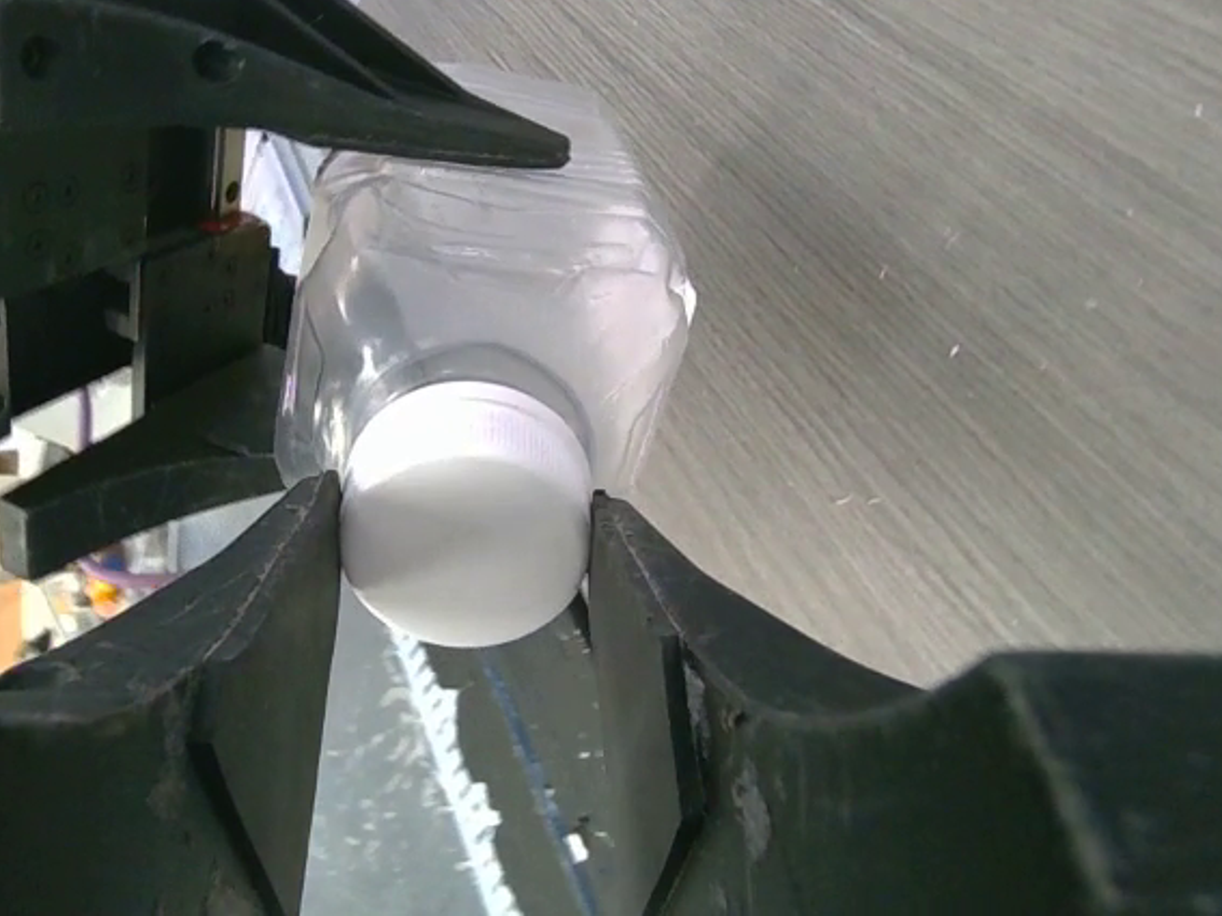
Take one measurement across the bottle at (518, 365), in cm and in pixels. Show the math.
Physical span ≈ 7.4 cm
Endpoints: (291, 326), (667, 391)
Span in pixels = √((667 - 291)² + (391 - 326)²) = 382 px
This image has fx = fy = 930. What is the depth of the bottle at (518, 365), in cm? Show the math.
Distance from the camera = focal length · physical span / span in pixels = 930 · 7.4 / 382 = 18.0 cm
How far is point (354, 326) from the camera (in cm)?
16.7
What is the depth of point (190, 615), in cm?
9.1
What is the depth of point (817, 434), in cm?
29.7
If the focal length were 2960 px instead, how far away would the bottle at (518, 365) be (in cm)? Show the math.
Distance from the camera = focal length · physical span / span in pixels = 2960 · 7.4 / 382 = 57.3 cm
